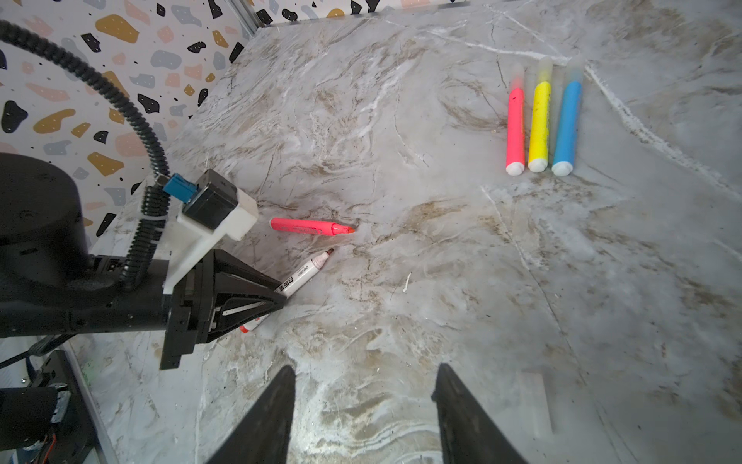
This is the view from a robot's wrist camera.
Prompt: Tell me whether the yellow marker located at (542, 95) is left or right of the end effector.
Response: right

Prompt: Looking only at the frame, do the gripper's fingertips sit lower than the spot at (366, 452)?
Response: no

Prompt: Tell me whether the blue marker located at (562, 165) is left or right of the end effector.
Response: right

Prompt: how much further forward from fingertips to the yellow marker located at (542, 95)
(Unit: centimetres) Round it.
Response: about 23 cm

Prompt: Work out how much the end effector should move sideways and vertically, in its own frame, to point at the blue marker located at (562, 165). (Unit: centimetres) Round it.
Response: right: 18 cm / up: 3 cm

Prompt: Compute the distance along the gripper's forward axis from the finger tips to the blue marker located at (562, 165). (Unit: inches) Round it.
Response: about 7 in

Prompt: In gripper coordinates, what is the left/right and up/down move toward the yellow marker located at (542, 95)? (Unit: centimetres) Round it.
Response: right: 18 cm / up: 8 cm

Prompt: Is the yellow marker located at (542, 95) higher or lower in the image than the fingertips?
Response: higher

